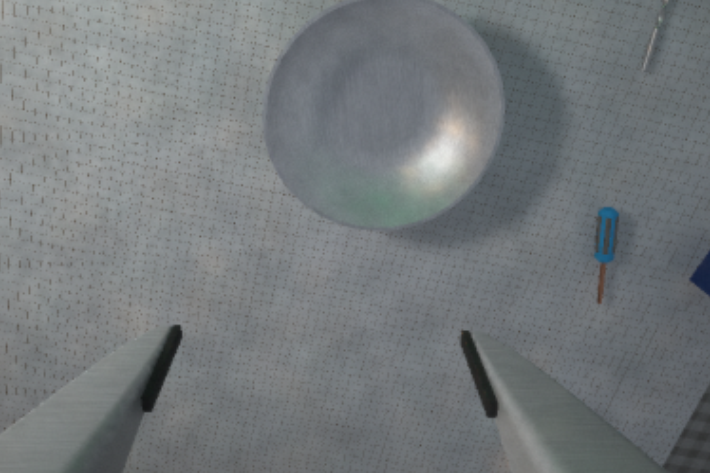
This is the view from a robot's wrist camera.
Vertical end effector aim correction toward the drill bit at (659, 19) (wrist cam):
up
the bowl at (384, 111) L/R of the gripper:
right
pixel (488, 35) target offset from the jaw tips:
right by 5.0 in, up by 2.4 in, forward by 11.6 in
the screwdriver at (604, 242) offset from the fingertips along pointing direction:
11.1 in
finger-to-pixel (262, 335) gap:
14.4 in
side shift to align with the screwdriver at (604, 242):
right by 9.4 in
